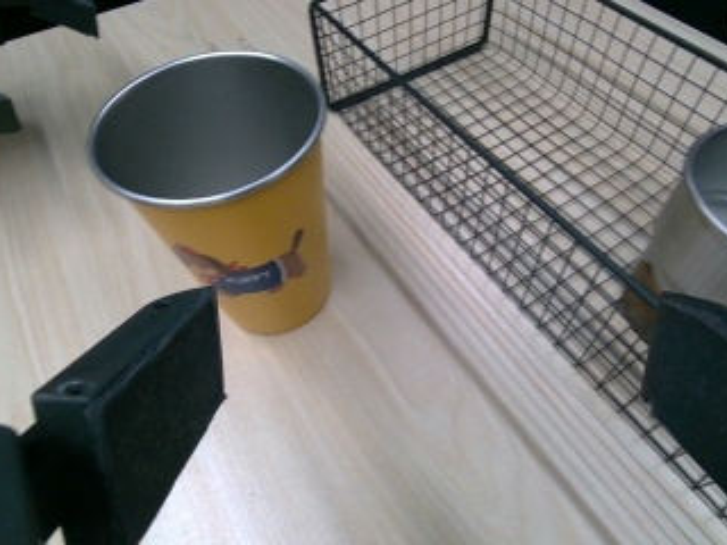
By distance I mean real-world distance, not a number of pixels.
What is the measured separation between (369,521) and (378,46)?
0.348m

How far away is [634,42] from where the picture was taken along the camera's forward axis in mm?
382

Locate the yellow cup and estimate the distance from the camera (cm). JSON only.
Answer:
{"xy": [232, 214], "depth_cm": 16.7}

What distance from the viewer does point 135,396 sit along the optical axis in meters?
0.064

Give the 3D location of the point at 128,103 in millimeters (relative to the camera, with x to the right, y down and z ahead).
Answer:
(-92, -67, 197)

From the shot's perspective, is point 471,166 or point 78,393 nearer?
point 78,393

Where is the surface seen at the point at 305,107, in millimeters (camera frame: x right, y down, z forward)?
(-23, -66, 199)

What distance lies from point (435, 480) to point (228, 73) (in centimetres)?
19.3

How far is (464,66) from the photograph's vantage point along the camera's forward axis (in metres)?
0.371

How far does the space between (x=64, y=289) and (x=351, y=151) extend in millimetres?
190

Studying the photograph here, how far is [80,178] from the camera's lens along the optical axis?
33.5 centimetres

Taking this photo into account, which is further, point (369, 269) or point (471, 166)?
point (471, 166)

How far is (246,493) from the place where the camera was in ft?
0.698

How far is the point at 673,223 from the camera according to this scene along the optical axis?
19.1 centimetres

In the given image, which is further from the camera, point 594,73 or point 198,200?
point 594,73

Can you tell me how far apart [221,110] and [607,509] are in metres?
0.236

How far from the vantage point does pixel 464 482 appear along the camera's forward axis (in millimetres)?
207

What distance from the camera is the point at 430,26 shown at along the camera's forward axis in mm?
413

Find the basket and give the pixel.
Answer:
(403, 69)
